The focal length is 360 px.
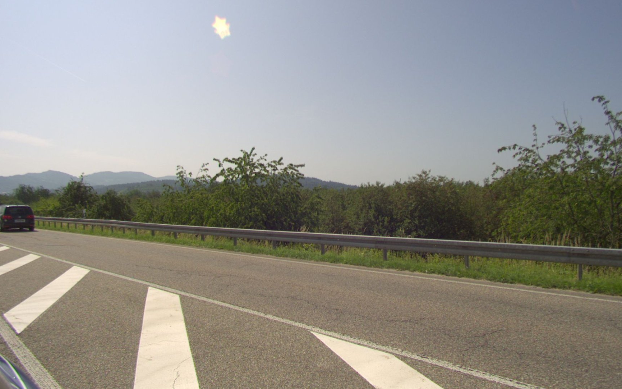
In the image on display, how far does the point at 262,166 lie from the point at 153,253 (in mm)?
10216

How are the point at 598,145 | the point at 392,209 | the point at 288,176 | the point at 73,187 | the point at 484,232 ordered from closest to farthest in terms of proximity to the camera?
the point at 598,145
the point at 288,176
the point at 484,232
the point at 392,209
the point at 73,187

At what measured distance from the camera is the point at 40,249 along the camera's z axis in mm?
13059

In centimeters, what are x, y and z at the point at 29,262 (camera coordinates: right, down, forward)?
(-780, 184, 972)

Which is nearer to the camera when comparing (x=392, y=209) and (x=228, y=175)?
(x=228, y=175)

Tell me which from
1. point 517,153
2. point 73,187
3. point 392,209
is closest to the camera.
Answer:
point 517,153

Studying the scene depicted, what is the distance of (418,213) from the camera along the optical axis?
2760cm

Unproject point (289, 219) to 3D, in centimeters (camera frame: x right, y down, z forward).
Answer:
(-142, 162, 2409)

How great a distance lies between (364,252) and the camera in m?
11.3

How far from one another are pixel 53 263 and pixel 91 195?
4399 cm

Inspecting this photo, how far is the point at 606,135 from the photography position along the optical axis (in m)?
10.8

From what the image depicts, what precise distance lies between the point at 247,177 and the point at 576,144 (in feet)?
53.0

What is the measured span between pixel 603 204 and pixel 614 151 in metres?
2.61

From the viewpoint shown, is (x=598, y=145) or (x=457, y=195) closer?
(x=598, y=145)

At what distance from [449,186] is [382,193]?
570 cm

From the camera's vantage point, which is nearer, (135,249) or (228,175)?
(135,249)

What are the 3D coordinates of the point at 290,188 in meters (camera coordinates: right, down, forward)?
(-1.25, -0.36, 21.46)

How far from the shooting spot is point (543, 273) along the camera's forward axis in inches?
327

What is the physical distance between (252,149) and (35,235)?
43.6ft

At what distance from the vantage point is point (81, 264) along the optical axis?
950 centimetres

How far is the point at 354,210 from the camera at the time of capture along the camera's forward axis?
37267mm

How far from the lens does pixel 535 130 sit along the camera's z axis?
46.4 ft

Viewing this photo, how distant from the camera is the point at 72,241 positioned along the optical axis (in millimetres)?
16371
